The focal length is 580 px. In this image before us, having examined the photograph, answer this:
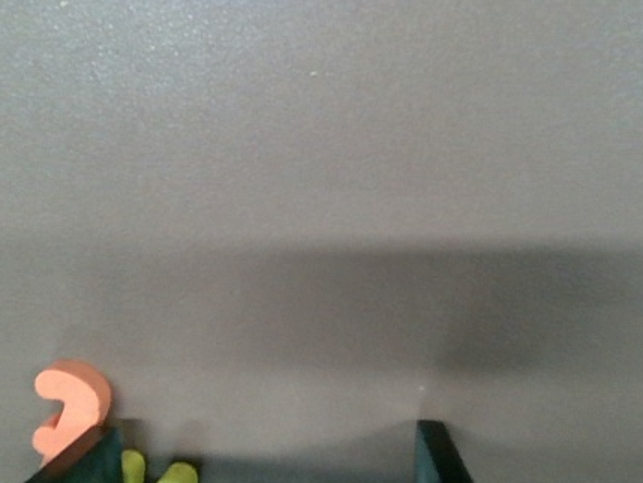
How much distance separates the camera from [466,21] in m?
0.134

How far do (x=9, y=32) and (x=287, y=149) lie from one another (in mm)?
72

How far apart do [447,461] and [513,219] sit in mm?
58

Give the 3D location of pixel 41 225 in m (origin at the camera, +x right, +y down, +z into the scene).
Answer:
(-0.070, -0.004, 0.143)

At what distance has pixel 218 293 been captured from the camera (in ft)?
0.474

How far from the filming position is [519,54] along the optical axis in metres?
0.135

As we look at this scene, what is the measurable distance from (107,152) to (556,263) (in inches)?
4.44

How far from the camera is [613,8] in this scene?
0.436 feet

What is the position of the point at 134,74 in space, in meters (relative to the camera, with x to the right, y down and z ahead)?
(-0.045, -0.040, 0.137)

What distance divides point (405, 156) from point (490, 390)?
2.46 inches

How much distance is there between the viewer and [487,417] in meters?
0.148

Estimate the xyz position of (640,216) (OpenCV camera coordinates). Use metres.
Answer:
(0.077, -0.006, 0.140)

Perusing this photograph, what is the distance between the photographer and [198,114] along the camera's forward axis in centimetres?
13.8

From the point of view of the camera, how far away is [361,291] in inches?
5.66

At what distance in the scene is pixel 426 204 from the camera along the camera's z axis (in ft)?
0.461

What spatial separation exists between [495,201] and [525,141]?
0.016m

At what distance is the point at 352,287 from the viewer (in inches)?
5.66

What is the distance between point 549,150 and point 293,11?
6.9 centimetres
